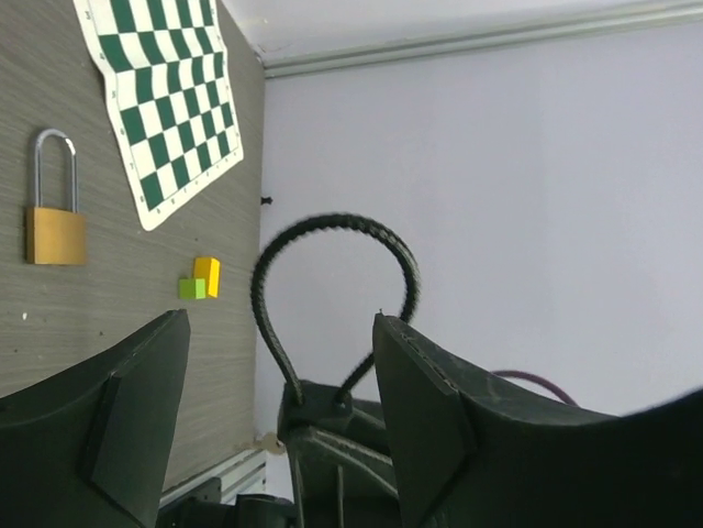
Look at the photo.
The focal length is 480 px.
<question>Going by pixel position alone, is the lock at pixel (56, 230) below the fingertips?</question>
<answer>No.</answer>
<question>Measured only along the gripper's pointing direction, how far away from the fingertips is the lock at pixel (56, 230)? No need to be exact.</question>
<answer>19 centimeters.</answer>
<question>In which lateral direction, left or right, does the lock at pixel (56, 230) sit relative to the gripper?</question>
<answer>Left.</answer>
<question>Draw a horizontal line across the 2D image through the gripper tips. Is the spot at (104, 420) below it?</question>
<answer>Yes.</answer>
